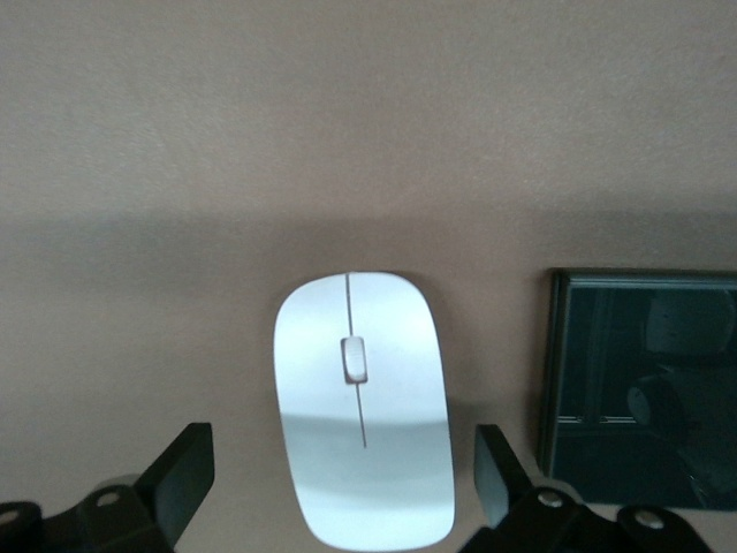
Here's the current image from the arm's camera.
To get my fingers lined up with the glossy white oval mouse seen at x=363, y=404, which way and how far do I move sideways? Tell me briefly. About 0.008m right.
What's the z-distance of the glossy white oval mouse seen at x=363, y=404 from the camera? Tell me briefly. 0.144m.
